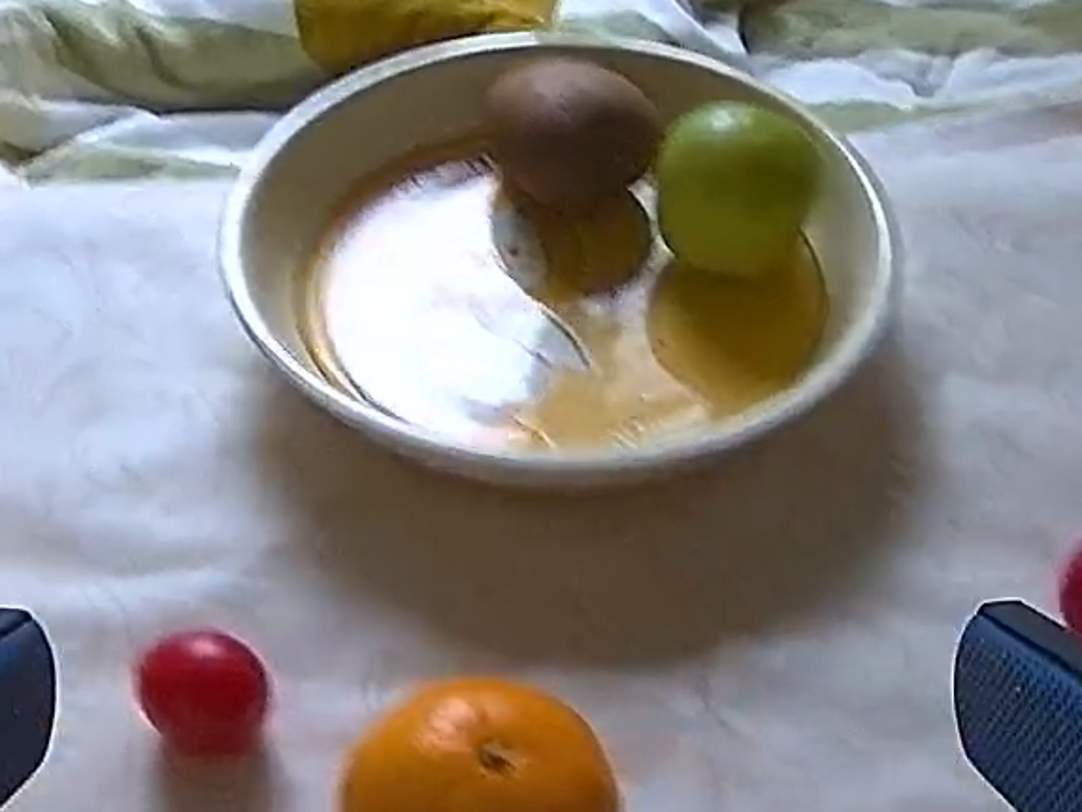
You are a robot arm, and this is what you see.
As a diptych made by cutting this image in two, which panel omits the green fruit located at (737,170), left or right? left
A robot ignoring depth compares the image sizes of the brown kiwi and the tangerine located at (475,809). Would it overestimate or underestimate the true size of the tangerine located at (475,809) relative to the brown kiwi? overestimate
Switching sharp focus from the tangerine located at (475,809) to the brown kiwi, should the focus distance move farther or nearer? farther
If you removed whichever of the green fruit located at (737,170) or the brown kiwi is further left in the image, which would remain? the green fruit
